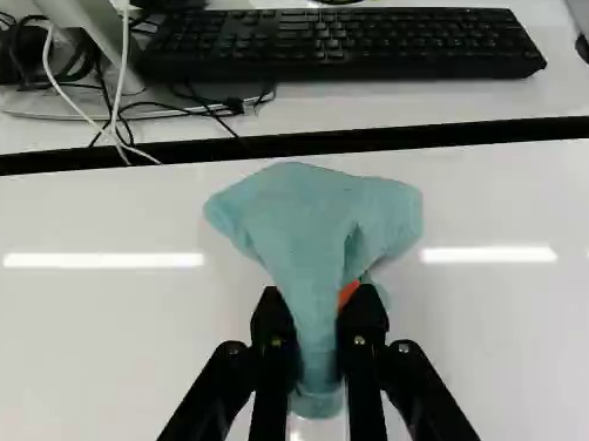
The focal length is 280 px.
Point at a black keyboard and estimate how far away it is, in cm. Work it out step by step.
Location: (381, 42)
Opposite edges: (148, 46), (531, 42)
Size in the image = √((531 - 148)² + (46 - 42)²) = 383 px
Actual size ≈ 43.0 cm
Distance from the camera = focal length · actual size / size in the image = 280 · 43.0 / 383 = 31.4 cm
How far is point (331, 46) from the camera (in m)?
0.301
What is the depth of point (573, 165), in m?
0.268
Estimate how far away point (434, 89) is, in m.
0.313
